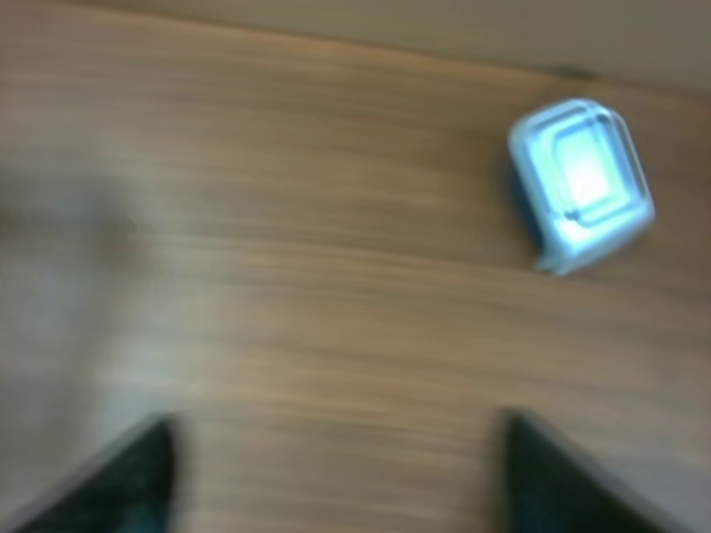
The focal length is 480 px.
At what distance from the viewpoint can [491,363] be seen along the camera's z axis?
1.403 ft

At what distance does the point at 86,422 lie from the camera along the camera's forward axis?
1.259 ft

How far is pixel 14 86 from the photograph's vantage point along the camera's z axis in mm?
478

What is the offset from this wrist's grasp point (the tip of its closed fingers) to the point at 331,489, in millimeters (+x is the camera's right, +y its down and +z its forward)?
(-16, 146, 290)

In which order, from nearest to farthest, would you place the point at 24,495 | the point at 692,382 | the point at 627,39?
the point at 24,495 < the point at 692,382 < the point at 627,39

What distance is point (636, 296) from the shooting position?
45.8 cm

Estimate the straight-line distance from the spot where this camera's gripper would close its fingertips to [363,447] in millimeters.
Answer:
324

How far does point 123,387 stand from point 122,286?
8.9 centimetres

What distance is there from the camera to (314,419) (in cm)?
40.1

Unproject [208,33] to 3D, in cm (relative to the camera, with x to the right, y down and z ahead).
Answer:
(-16.0, -25.3, 51.5)

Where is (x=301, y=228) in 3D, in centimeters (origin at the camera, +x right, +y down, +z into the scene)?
(-5.1, -3.6, 45.4)

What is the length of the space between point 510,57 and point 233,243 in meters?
0.350

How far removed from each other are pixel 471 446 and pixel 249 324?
0.216 m

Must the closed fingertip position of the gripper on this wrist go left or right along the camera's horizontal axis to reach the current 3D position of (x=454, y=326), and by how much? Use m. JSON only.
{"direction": "right", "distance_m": 0.092}

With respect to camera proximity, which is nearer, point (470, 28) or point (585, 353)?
point (585, 353)

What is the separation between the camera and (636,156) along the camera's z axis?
506mm

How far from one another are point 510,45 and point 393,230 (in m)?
0.232

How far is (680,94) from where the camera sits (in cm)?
53.5

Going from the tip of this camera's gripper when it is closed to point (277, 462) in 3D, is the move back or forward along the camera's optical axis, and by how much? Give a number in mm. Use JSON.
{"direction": "forward", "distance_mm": 293}

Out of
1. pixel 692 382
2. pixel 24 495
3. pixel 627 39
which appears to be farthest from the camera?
pixel 627 39

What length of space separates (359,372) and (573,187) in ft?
0.781

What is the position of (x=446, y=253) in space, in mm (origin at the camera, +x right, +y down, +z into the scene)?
(86, -12, 457)

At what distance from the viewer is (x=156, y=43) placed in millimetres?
506

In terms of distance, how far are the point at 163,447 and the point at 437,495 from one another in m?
0.351

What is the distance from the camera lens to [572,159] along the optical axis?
402mm

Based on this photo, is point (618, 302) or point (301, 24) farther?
point (301, 24)

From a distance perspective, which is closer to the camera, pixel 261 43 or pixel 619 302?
pixel 619 302
